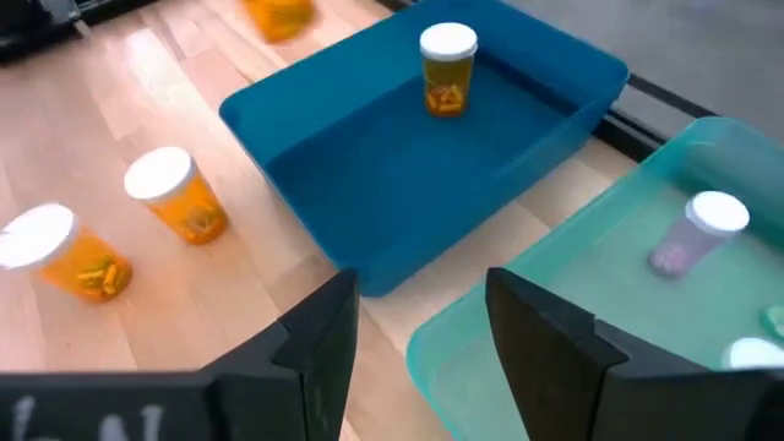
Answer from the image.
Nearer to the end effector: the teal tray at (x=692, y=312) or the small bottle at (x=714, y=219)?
small bottle
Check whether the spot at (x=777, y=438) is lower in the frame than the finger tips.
yes
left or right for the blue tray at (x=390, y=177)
left
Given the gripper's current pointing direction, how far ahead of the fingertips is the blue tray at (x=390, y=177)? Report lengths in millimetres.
226
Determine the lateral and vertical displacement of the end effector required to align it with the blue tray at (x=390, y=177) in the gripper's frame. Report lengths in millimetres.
left: 12 / down: 26
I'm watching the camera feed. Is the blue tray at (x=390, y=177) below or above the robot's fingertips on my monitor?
above
